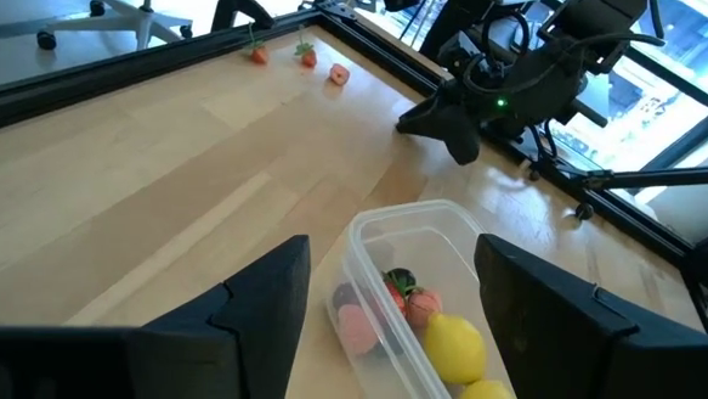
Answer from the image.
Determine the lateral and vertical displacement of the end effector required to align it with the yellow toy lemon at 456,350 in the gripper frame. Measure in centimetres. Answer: 6.7 cm to the right, 15.0 cm down.
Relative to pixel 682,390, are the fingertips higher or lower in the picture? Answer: Higher.
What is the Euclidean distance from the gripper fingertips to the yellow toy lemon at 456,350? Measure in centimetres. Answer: Roughly 20.7 cm.
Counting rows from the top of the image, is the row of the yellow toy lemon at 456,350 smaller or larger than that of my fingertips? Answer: Larger.
